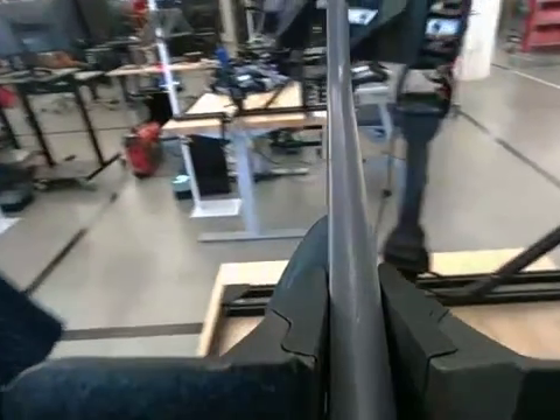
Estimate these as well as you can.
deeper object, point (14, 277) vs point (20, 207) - point (20, 207)
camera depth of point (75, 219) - 3.10 metres
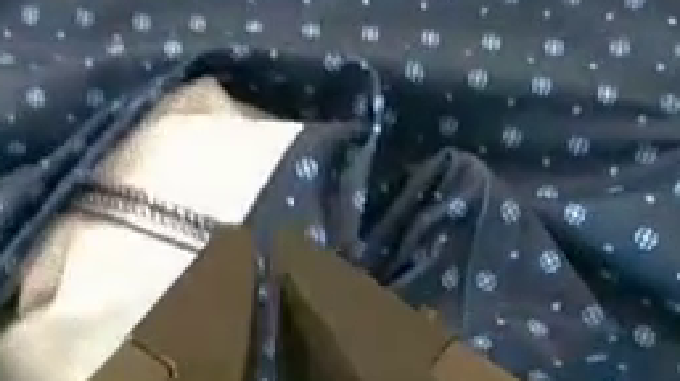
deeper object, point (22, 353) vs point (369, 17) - point (369, 17)
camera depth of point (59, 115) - 0.22 metres
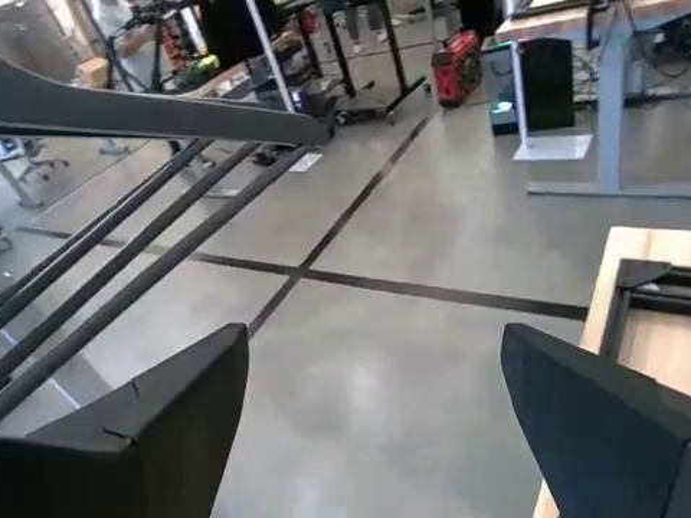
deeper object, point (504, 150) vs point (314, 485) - point (504, 150)
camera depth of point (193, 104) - 0.24 metres
